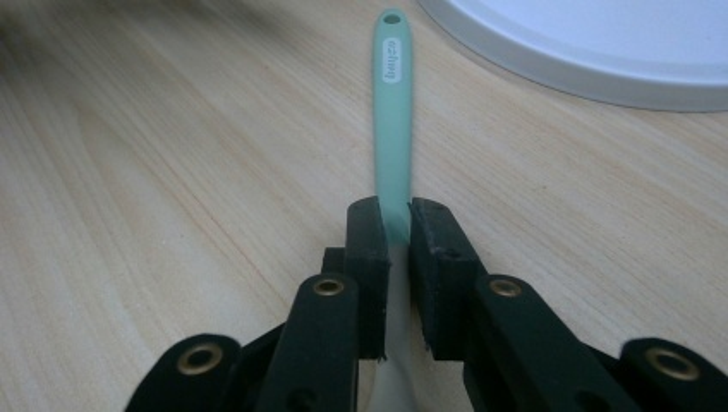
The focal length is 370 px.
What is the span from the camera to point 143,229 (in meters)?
0.122

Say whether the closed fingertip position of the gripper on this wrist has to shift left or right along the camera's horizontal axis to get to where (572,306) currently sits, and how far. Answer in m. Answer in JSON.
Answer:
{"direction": "right", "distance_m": 0.050}

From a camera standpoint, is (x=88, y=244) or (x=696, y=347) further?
(x=88, y=244)

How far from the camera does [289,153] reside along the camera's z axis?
133mm

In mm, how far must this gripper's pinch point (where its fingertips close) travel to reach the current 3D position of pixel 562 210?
55

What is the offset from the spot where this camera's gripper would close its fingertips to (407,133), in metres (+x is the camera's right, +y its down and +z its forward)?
(0.006, -0.032, 0.016)

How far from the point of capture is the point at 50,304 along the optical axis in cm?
11.2

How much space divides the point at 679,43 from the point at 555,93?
45 mm

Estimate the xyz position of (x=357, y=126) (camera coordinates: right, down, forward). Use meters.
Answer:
(-0.002, -0.029, 0.137)

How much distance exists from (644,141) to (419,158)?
0.079 metres

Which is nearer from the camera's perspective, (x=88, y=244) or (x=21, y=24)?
(x=88, y=244)

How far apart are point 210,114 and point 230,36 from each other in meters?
0.043

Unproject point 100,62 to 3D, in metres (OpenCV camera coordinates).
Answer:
(-0.113, -0.061, 0.159)

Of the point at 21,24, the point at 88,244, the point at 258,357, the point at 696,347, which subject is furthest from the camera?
the point at 21,24

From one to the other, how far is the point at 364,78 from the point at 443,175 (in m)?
0.053

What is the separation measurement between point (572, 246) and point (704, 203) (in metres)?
0.047

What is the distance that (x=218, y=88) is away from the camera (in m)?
0.149

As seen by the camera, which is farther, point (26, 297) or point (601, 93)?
point (601, 93)

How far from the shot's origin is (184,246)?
118 millimetres

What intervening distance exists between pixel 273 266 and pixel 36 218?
3.35 inches

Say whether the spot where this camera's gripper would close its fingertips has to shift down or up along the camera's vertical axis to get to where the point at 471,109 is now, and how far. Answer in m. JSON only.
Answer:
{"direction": "up", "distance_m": 0.042}

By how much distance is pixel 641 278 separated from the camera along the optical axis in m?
0.108

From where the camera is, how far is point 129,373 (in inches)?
4.01

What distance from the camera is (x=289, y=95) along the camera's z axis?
145mm

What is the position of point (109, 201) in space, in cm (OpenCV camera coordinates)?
(-8.7, -0.1, 12.7)

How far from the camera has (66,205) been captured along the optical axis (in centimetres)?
12.7

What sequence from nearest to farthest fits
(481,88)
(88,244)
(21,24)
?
(88,244)
(481,88)
(21,24)
